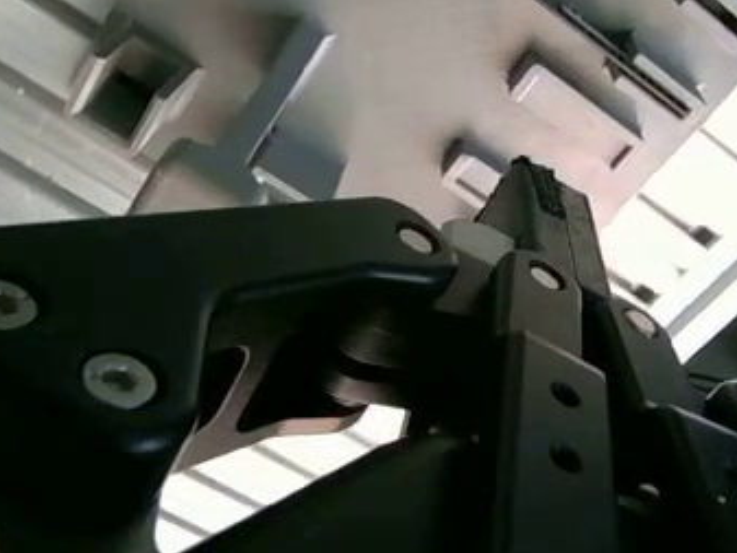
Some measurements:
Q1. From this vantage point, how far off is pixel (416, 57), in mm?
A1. 344

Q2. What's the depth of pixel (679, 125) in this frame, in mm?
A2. 342

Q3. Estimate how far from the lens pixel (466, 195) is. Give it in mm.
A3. 361

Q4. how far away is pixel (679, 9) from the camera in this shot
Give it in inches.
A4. 12.5

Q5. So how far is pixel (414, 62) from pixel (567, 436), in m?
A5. 0.278

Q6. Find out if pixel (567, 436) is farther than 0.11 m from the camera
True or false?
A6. False

